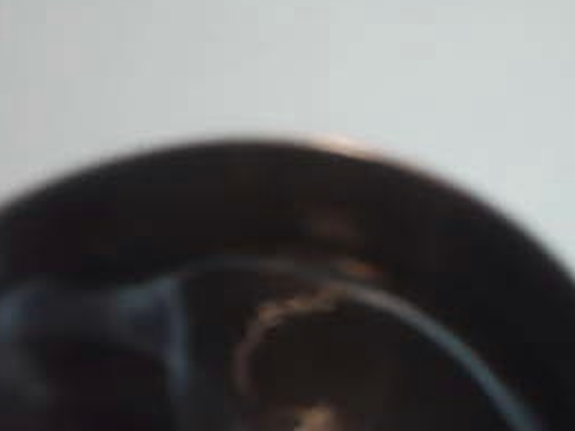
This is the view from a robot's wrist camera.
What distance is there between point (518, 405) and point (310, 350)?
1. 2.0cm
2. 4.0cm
2
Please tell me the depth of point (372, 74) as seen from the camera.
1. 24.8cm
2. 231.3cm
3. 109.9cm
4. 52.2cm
1
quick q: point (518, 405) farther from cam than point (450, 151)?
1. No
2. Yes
1
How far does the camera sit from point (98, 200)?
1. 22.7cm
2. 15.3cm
1
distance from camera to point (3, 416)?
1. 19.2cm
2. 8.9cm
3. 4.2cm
1
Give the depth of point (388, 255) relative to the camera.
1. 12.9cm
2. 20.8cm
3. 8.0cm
2
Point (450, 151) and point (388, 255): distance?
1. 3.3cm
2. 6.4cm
1
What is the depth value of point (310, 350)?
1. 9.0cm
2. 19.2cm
2
